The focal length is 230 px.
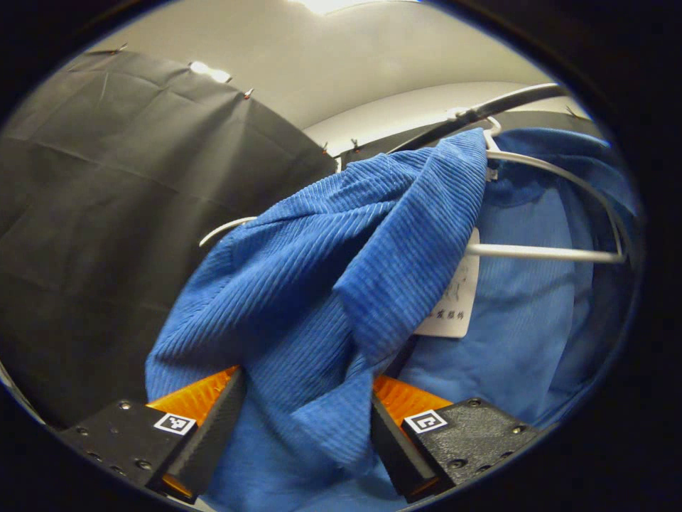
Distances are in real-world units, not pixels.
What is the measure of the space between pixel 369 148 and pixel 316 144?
0.277 meters

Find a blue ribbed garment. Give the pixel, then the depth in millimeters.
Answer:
(306, 284), 106 millimeters

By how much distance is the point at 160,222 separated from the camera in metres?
0.447

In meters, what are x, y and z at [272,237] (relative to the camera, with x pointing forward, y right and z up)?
(0.130, -0.040, 0.013)

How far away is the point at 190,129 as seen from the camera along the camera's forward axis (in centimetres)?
50.3

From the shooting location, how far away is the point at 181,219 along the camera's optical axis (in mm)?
501

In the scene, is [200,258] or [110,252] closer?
[110,252]

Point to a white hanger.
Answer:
(548, 250)

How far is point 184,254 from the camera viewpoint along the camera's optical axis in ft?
1.656

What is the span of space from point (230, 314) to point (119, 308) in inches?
21.39

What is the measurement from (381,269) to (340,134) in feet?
7.786

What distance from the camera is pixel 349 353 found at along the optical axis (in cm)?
10.0

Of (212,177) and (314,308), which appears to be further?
(212,177)

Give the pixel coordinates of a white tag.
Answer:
[449,306]

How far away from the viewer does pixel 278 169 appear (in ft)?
2.705

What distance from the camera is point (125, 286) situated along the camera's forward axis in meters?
0.358

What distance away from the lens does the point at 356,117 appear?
6.332 feet

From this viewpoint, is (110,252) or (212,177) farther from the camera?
(212,177)

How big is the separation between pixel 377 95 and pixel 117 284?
8.396ft

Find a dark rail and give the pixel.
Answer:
[484, 110]

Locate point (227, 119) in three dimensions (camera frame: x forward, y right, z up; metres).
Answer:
(0.622, -0.387, 0.585)
